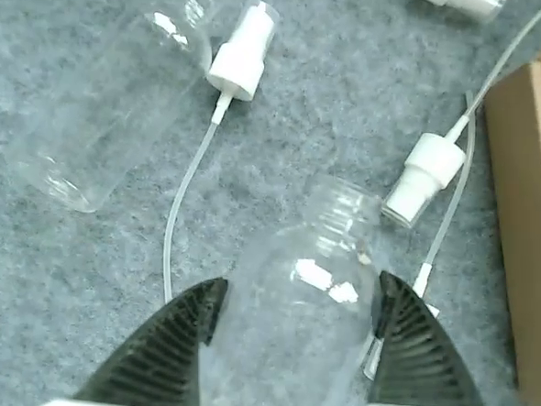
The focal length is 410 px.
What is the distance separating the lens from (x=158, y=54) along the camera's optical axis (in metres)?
0.210

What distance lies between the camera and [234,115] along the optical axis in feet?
0.682

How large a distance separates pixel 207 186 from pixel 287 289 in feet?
0.312

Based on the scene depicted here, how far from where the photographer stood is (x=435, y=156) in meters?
0.187

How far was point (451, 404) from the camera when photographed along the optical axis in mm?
78

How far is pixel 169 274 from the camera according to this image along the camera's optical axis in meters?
0.200

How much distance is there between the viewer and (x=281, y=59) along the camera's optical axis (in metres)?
0.211

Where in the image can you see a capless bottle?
[322, 238]

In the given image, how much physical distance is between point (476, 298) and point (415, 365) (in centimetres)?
13.3

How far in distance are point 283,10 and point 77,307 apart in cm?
17.8

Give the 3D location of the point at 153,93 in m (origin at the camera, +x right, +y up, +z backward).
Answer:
(-0.058, 0.055, -0.208)

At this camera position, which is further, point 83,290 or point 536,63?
point 83,290

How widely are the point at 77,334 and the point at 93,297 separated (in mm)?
19

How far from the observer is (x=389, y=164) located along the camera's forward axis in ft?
0.676

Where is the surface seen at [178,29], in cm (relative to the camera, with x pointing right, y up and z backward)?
(-4.6, 8.7, -21.1)

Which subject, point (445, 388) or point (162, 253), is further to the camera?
point (162, 253)

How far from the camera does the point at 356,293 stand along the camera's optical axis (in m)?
0.122

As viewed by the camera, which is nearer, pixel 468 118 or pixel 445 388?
pixel 445 388
